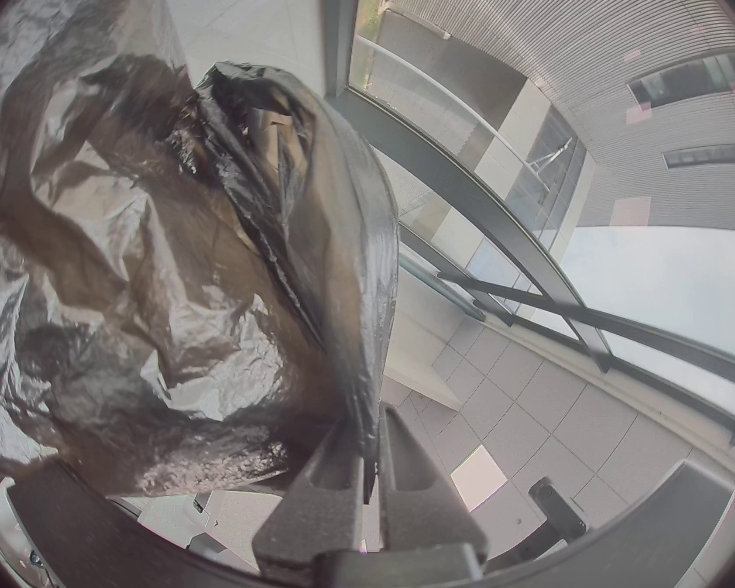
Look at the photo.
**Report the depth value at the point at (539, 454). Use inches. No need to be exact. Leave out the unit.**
62

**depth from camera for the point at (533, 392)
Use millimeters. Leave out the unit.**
2050

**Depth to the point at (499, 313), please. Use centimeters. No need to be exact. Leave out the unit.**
297

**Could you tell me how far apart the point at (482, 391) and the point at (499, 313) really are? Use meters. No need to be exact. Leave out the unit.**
1.12

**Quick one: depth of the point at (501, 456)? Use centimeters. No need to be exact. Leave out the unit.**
194

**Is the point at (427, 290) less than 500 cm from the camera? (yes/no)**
yes

